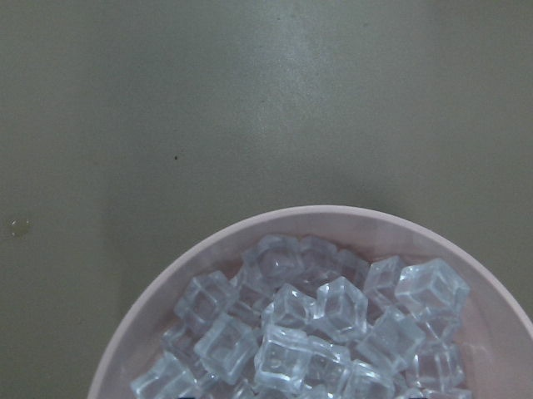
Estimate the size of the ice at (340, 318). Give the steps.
True size ≈ 3.3 cm
Endpoints: (340, 342), (342, 277)
Apparent size = √((342 − 340)² + (342 − 277)²) = 65 px
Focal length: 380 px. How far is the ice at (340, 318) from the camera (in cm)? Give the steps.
Distance = focal length × true size ÷ apparent size = 380 × 3.3 ÷ 65 = 19.3 cm
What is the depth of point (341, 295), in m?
0.202
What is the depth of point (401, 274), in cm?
19.4
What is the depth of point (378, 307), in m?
0.200
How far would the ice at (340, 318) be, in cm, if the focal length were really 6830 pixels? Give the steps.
Distance = focal length × true size ÷ apparent size = 6830 × 3.3 ÷ 65 = 346.8 cm
